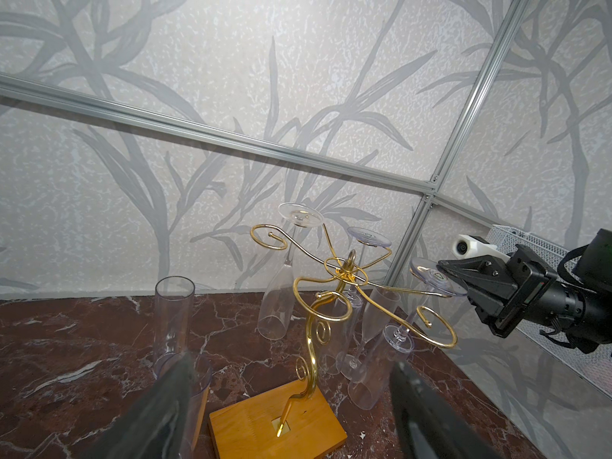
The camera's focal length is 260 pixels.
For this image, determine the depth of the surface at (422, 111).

78 centimetres

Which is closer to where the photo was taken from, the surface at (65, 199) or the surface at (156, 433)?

The surface at (156, 433)

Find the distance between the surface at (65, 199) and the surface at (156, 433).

62 centimetres

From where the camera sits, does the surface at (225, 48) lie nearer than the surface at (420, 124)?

Yes

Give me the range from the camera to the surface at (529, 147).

72 centimetres

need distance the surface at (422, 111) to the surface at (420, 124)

4 centimetres

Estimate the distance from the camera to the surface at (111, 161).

50 centimetres

